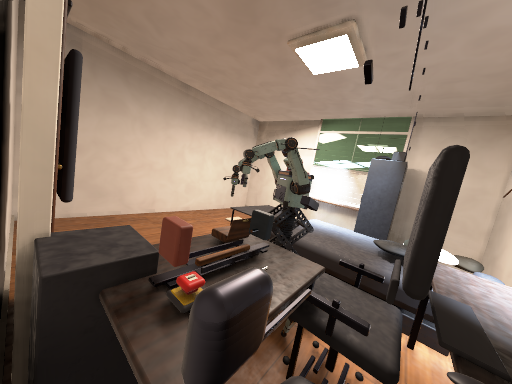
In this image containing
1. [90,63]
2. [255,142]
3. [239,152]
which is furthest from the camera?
[255,142]

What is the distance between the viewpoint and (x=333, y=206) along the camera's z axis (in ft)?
14.404

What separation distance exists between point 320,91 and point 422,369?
11.390 feet

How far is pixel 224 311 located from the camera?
221 millimetres

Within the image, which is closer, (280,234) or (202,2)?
(280,234)

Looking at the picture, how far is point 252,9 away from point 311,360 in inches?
113.92

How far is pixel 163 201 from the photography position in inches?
158.74

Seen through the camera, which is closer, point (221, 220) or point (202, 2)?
point (202, 2)

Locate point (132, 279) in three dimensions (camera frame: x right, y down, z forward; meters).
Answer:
(-0.453, 0.321, 0.699)

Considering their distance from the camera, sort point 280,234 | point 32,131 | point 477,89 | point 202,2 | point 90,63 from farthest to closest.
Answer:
point 90,63
point 477,89
point 202,2
point 280,234
point 32,131

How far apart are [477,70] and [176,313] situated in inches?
135.40

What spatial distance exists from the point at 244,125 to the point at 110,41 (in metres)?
3.148

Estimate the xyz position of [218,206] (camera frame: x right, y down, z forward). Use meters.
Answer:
(-1.033, 0.399, 5.243)

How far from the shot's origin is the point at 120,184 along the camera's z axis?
3373mm

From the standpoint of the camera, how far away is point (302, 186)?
1352mm

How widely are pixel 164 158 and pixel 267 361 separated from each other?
12.152 feet

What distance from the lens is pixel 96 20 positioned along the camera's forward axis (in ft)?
7.778

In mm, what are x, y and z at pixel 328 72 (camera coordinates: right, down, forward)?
(983, -1620, 2582)

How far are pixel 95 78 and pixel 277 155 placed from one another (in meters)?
3.985

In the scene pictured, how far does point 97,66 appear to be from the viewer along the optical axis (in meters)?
2.834

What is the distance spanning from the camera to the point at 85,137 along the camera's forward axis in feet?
9.504

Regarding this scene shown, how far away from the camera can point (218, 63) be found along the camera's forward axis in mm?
2866

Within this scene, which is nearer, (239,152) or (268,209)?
(268,209)
